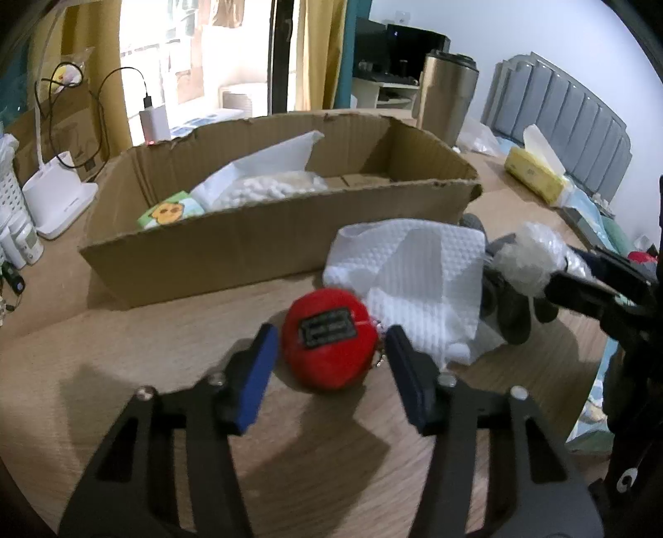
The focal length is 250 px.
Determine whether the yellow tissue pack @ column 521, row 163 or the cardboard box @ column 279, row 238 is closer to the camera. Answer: The cardboard box.
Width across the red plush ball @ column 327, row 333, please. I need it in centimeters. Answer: roughly 4.5 cm
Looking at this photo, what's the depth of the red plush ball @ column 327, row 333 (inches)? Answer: Depth: 4.4 in.
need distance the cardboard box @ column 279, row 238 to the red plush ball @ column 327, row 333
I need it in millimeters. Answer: That's roughly 54 mm.
